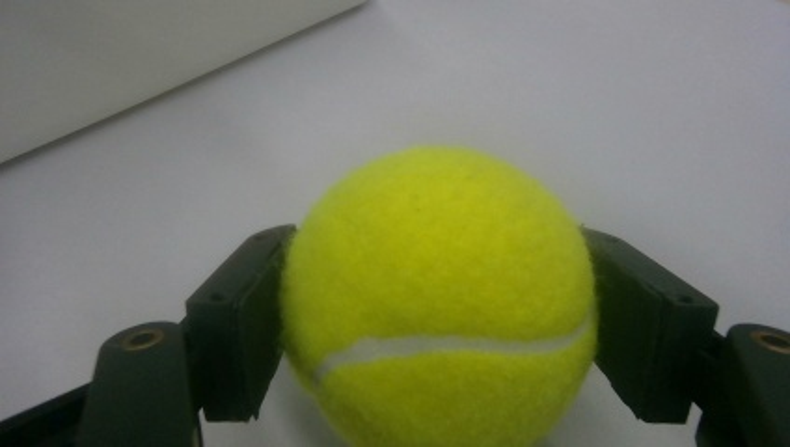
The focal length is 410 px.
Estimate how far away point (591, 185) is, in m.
0.155
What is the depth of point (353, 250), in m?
0.070
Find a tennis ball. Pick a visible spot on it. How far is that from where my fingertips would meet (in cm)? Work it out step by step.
Where the fingertips would meet: pixel (426, 246), depth ≈ 11.2 cm
Tennis ball: pixel (440, 321), depth ≈ 6.6 cm
Forward = object depth - fingertip depth = 6.6 - 11.2 = -4.6 cm
Right of the fingertips ≈ -0.1 cm
Down from the fingertips ≈ 0.9 cm
Distance = √(forward² + right² + down²) = √((-4.6)² + (-0.1)² + 0.9²) = 4.7 cm
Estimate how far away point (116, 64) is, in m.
0.164
